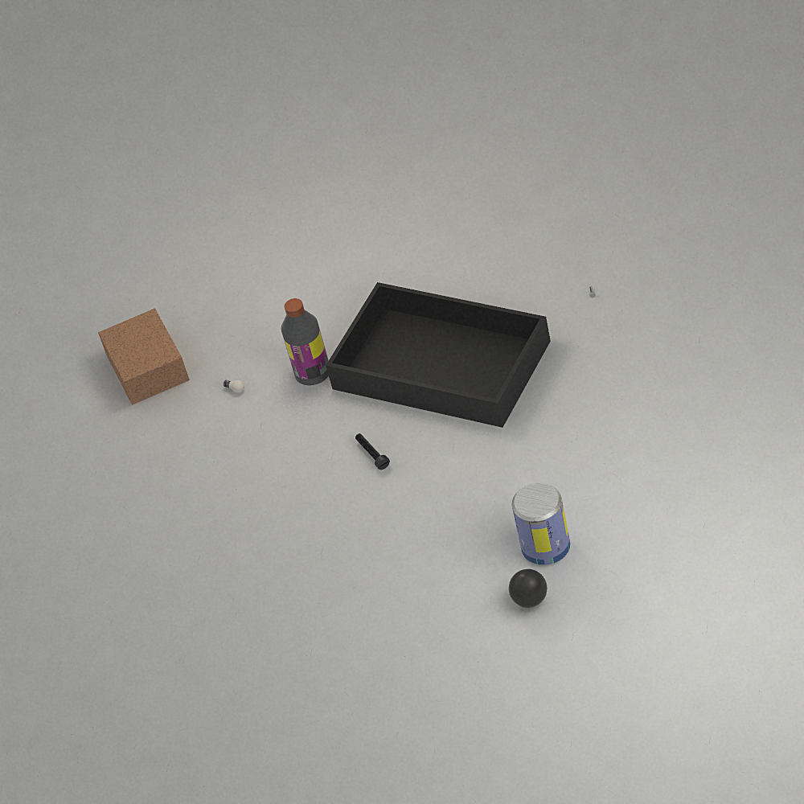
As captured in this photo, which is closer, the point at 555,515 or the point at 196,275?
the point at 555,515

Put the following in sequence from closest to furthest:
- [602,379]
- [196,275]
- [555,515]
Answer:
[555,515], [602,379], [196,275]

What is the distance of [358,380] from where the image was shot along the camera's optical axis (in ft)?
13.300

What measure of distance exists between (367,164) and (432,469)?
748 millimetres

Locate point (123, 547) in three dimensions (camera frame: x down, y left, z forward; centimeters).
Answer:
(22.6, 43.4, 394.6)

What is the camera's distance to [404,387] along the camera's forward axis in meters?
4.014

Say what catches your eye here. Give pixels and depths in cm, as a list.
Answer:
- can [541,523]: 370.0 cm
- bolt [379,458]: 394.9 cm

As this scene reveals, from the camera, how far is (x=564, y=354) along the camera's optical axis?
160.00 inches

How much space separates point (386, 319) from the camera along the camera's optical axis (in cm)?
418.6

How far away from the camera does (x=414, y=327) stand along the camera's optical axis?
4.162 metres

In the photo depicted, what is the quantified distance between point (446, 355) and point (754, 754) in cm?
93.4

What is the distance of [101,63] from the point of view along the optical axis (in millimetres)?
4801

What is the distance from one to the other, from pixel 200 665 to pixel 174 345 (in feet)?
2.068

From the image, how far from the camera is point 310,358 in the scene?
4.073 m

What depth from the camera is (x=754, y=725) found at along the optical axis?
3.513 meters

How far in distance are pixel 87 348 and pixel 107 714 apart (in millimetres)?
779

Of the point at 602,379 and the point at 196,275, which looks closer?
the point at 602,379

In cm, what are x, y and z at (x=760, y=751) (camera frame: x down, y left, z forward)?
(48.0, -49.3, 348.2)
